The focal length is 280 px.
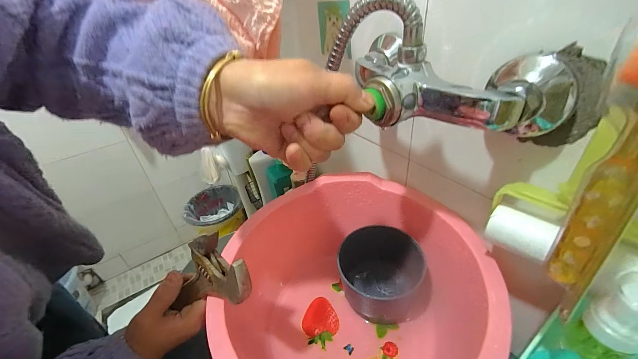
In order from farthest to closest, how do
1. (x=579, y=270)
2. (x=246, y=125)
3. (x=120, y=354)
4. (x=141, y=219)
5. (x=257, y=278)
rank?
(x=141, y=219) > (x=257, y=278) > (x=120, y=354) > (x=246, y=125) > (x=579, y=270)

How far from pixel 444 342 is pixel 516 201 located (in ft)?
0.592

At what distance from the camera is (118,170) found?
3.619 ft

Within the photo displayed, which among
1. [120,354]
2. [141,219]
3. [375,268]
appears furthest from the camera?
[141,219]

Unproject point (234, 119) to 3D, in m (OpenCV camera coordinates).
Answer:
(-0.059, -0.042, 0.196)

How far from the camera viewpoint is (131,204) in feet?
3.886

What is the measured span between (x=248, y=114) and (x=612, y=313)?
0.904 ft

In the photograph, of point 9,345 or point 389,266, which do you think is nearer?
point 9,345

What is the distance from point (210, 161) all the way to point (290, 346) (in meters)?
0.536

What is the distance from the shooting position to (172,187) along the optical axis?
3.985 feet

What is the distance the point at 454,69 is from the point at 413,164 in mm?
139

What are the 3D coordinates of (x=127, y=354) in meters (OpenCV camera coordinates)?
(-0.194, 0.177, 0.282)

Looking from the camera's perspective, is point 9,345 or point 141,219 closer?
point 9,345

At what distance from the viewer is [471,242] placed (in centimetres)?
30.1

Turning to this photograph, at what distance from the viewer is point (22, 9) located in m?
0.174

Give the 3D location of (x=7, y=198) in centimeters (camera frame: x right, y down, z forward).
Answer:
(-21.7, 1.3, 19.4)

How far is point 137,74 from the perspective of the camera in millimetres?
181

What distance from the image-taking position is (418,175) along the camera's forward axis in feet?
1.199

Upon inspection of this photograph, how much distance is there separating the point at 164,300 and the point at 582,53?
408 mm

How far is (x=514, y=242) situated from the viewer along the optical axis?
24.1cm

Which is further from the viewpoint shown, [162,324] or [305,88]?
[162,324]

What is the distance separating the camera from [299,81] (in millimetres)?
188

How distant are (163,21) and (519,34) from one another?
259 mm
